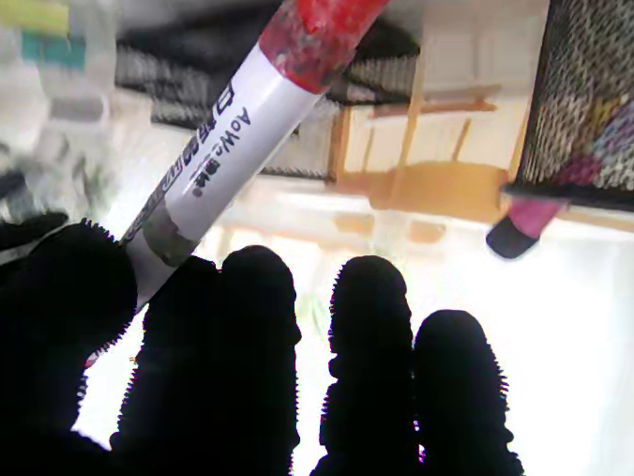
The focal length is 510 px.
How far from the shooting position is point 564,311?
44.9 cm

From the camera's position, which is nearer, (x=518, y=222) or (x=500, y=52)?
(x=518, y=222)

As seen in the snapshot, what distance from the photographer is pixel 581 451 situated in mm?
418

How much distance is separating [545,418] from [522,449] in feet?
0.106

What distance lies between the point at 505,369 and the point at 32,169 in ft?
3.444

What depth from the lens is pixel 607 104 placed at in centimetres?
18.1

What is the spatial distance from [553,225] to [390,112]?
0.225 m

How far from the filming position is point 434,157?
55.8cm

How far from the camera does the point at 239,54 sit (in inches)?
14.38

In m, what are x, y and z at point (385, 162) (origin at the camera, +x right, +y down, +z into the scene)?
(0.073, -0.083, 0.595)

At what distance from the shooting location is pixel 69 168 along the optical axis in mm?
1044

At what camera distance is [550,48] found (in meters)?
0.199

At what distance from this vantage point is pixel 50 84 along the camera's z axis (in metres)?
1.067

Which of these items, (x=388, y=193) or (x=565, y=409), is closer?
(x=565, y=409)

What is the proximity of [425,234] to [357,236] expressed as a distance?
3.32 inches

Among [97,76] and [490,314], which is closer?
[490,314]

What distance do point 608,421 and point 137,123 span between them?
84.8cm

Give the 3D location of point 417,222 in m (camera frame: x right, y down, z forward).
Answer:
(0.100, -0.015, 0.547)

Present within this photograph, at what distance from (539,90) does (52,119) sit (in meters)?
1.126

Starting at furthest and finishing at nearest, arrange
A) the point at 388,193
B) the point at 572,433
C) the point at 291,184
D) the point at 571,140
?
the point at 291,184, the point at 388,193, the point at 572,433, the point at 571,140

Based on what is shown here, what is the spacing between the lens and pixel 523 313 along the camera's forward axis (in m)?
0.466

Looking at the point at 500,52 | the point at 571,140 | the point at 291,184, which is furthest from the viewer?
the point at 291,184

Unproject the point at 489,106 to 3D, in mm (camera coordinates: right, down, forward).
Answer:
(163, -126, 535)
